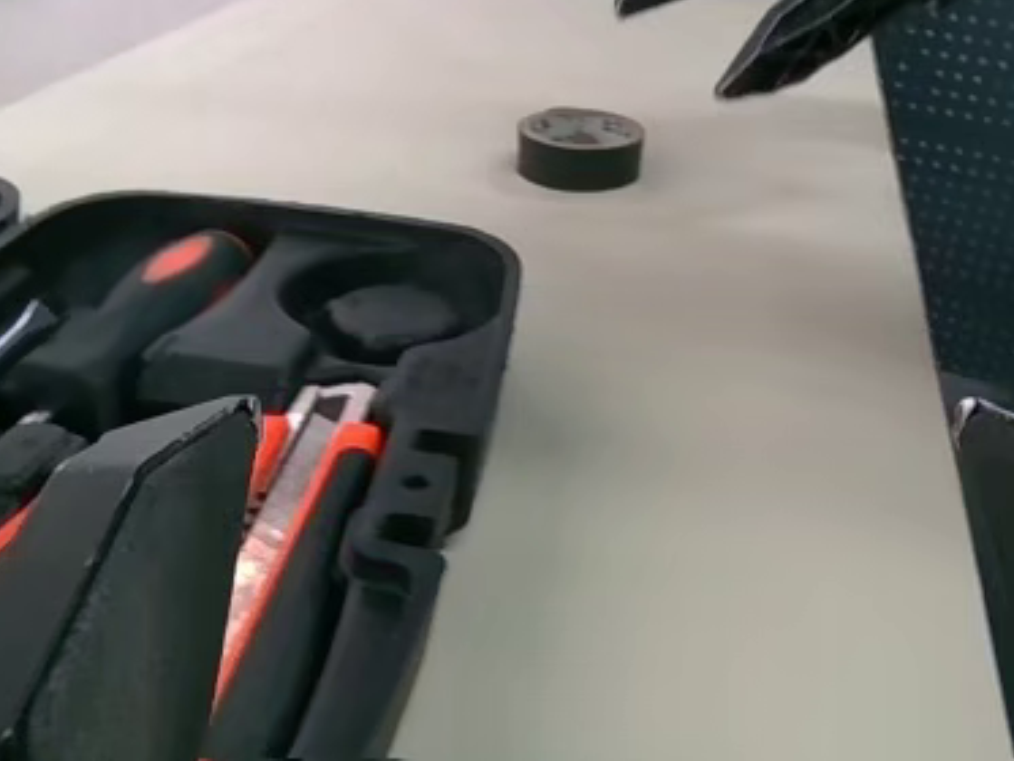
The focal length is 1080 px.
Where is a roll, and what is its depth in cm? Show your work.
Pixel: (580, 145)
Edges: (517, 149), (642, 149)
Size in the image = 642 - 517 = 125 px
Real size ≈ 4.9 cm
Depth = focal length × real size / size in the image = 1080 × 4.9 / 125 = 42.3 cm
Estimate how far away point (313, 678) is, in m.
0.175
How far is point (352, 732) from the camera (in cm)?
15.9
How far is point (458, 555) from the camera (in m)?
0.225
